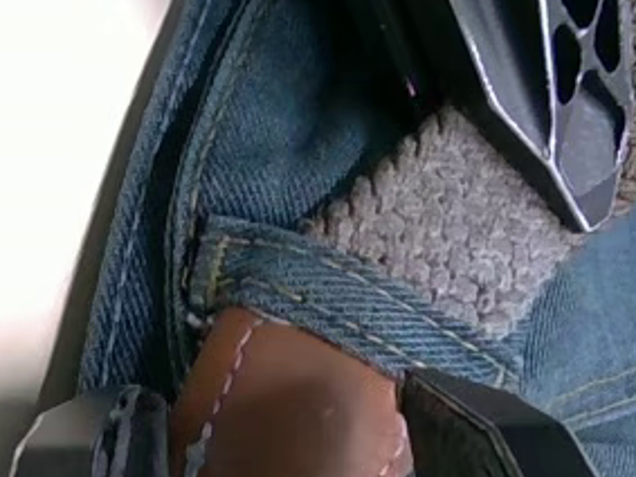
Distance between the surface at (50,172) and the surface at (248,262) please
[A] 14.3 inches
[B] 3.0 inches
[C] 1.4 inches
[D] 6.6 inches
Answer:
C
Distance between the surface at (477,34) and the surface at (569,97) please
[A] 1.6 inches
[B] 1.1 inches
[C] 0.7 inches
Answer:
C
Distance between the surface at (338,397) and the surface at (97,75) please
[A] 9.3 inches
[B] 2.6 inches
[C] 1.3 inches
[D] 4.9 inches
Answer:
B
Depth of the surface at (338,397) from the viewer?
[A] 4.2 inches
[B] 7.4 inches
Answer:
A
Is the surface at (50,172) less than 3.7 inches out from the lens?
[A] No
[B] Yes
Answer:
A
How far away from the viewer does the surface at (569,97) sit?
[A] 2.4 inches
[B] 5.1 inches
[C] 11.0 inches
[D] 23.6 inches
Answer:
B
Depth to the surface at (239,469), please.
[A] 2.8 inches
[B] 5.7 inches
[C] 4.0 inches
Answer:
C
Is the surface at (477,34) in excess of 2.7 inches from the lens?
[A] Yes
[B] No
Answer:
A
